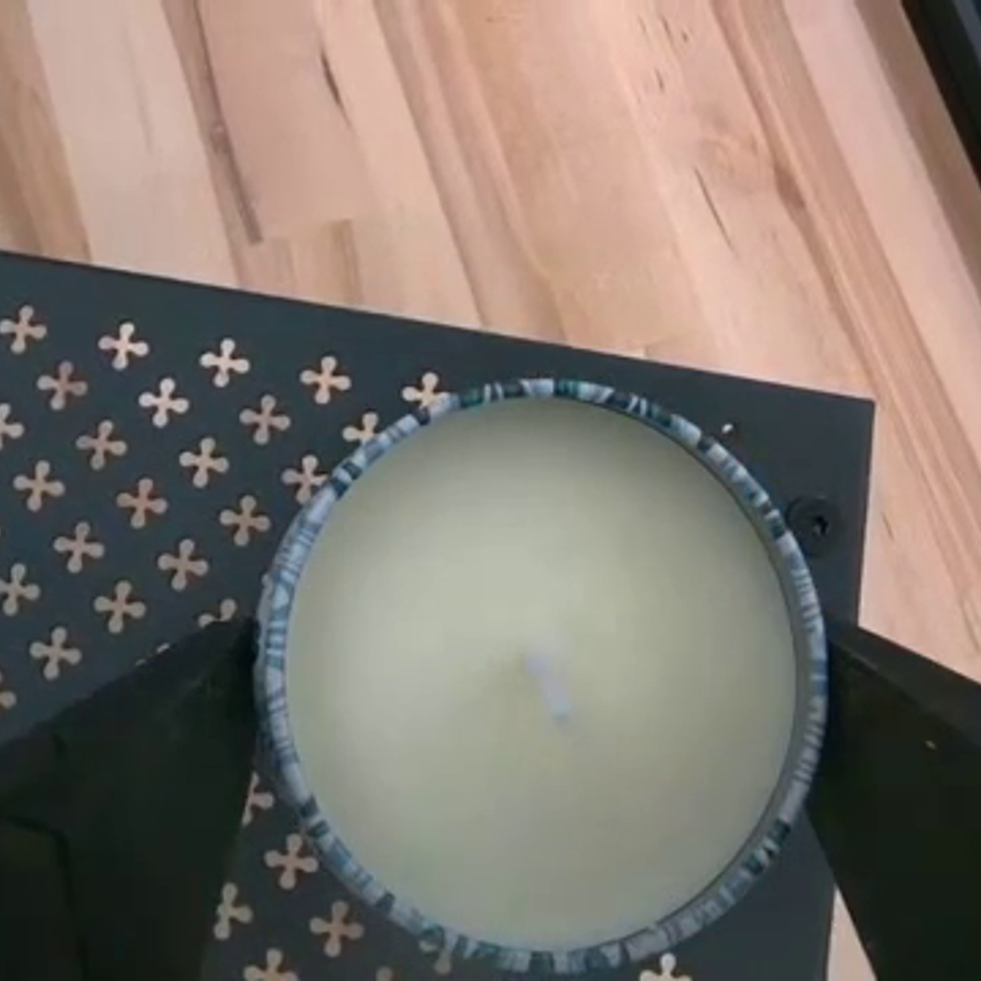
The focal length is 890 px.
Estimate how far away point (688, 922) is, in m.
0.089
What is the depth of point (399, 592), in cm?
10.2
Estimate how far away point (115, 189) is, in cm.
28.7
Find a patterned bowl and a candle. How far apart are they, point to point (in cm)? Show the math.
Patterned bowl: at (655, 418), depth: about 10.2 cm
Candle: at (540, 641), depth: about 10.2 cm
Gap in the image plane: about 2.9 cm
Depth gap = 10.2 - 10.2 = 0.0 cm
Straight-line distance = sqrt(gap in the image plane^2 + depth gap^2) = sqrt(2.9^2 + 0.0^2) = 2.9 cm
